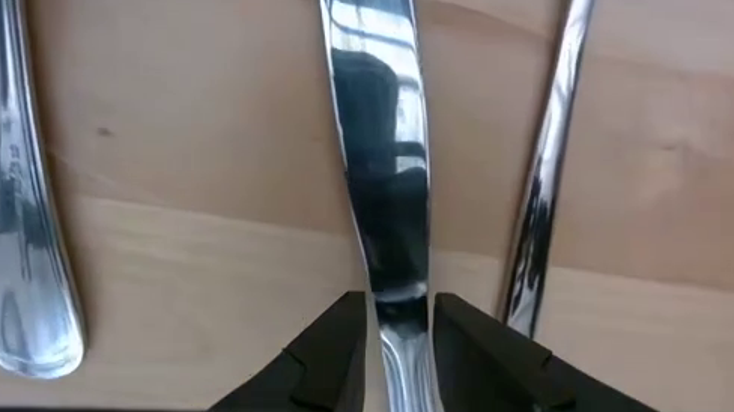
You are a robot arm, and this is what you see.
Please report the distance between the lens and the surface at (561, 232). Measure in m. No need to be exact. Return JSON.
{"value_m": 0.12}
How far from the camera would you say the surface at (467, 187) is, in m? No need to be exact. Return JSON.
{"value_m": 0.11}
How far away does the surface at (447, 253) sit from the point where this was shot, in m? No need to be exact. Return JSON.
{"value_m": 0.12}
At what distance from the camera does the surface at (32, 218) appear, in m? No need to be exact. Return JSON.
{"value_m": 0.10}
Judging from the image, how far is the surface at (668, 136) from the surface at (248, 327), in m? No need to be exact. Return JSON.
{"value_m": 0.11}
